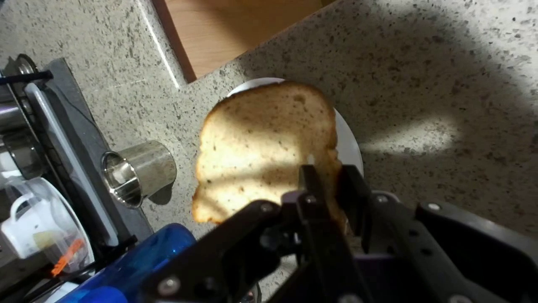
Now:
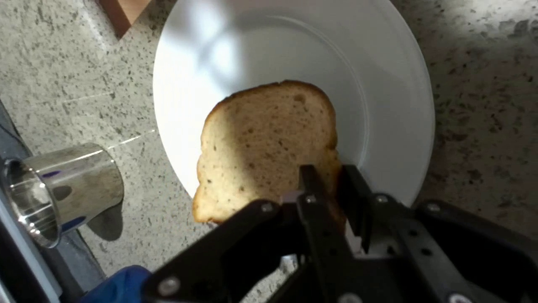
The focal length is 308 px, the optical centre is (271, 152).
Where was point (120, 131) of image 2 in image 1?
[180, 139]
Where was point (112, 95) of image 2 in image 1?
[178, 116]
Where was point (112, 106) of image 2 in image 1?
[177, 123]
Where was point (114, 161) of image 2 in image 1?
[172, 156]
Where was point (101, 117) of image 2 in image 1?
[167, 127]
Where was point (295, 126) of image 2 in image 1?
moved
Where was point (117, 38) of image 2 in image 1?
[188, 85]
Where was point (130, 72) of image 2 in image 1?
[194, 107]
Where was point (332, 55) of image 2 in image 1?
hidden
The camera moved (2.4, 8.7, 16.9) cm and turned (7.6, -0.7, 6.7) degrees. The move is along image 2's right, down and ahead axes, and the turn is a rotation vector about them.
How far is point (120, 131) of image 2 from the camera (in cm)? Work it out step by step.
Same point in image 1: (180, 139)
Lens distortion: small
Without the rotation = (180, 139) rotated by (-7.6, 0.7, -6.7) degrees = (185, 190)
Shift in x = 185 - 120 = 65 px
Pixels from centre = 185 - 271 = -86 px
Depth = (focal length * move right - pixels from centre * move ahead) / shift = (308 * 2.4 - (-86) * 16.9) / 65 = (739.2 - (-1453.4)) / 65 = 2192.6 / 65 = 33.7 cm
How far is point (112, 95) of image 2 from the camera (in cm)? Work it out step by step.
Same point in image 1: (178, 116)
Lens distortion: small
Without the rotation = (178, 116) rotated by (-7.6, 0.7, -6.7) degrees = (181, 168)
Shift in y = 168 - 95 = 73 px
Pixels from centre = 168 - 152 = 16 px
Depth = (focal length * move down - pixels from centre * move ahead) / shift = (308 * 8.7 - 16 * 16.9) / 73 = (2679.6 - 270.4) / 73 = 2409.2 / 73 = 33.0 cm
